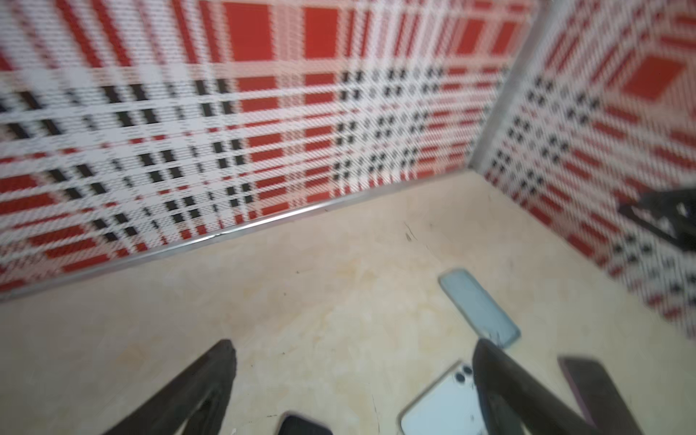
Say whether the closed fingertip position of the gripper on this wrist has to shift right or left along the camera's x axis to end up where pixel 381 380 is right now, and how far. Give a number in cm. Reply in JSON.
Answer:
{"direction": "right", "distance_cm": 4.3}

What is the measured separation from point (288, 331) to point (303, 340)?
30 millimetres

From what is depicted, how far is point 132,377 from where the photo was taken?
344 millimetres

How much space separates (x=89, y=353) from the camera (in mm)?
360

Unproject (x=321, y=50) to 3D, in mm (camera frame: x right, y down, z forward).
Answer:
(-56, -273, 433)

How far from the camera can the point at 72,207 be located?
400mm

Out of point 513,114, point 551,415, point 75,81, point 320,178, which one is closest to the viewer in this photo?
point 551,415

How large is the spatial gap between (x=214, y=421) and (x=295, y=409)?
1.038 feet

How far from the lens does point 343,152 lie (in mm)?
608

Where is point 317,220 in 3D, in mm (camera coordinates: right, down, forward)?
(-86, 11, 583)

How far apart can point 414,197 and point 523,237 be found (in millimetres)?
280

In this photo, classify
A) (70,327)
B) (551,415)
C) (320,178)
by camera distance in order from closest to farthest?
(551,415) < (70,327) < (320,178)

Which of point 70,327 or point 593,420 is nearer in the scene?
point 593,420

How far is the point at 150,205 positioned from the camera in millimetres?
461

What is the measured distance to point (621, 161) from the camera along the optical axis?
54.3 centimetres

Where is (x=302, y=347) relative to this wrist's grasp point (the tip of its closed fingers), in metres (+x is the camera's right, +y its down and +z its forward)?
(-0.081, 0.147, 0.297)

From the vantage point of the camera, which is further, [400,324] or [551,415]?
[400,324]

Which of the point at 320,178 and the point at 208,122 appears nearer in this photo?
the point at 208,122

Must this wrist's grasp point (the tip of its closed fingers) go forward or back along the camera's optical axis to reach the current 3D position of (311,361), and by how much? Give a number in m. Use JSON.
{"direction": "forward", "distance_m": 0.284}

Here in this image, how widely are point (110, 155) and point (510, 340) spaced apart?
0.72m

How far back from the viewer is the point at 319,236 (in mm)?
548

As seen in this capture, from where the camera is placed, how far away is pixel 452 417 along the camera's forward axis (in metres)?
0.35

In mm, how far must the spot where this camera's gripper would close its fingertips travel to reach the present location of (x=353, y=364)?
330

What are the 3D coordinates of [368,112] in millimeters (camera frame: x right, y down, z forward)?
(35, -221, 565)

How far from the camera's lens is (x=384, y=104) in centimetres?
57.2

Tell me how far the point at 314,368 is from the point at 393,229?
323 mm

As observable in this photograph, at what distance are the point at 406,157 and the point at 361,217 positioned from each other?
0.25 meters
